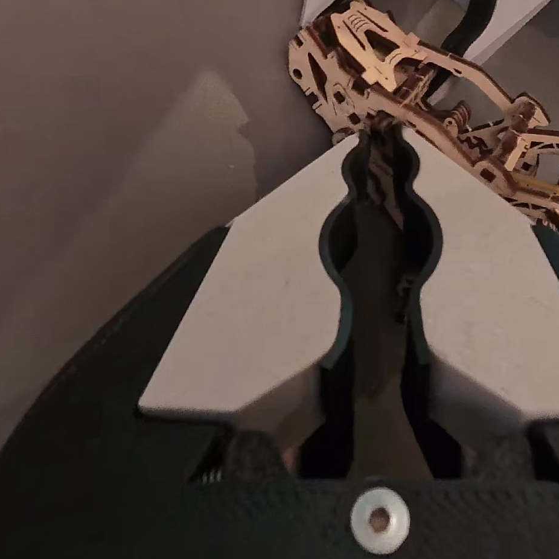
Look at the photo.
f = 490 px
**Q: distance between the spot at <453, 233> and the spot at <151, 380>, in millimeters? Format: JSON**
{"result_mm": 55}

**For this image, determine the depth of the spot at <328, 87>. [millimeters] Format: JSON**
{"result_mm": 139}

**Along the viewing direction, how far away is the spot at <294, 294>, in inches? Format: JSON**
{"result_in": 3.3}

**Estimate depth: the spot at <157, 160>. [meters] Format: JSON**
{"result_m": 0.127}

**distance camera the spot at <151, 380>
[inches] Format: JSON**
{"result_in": 3.0}

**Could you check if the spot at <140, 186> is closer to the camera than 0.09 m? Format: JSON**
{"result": false}

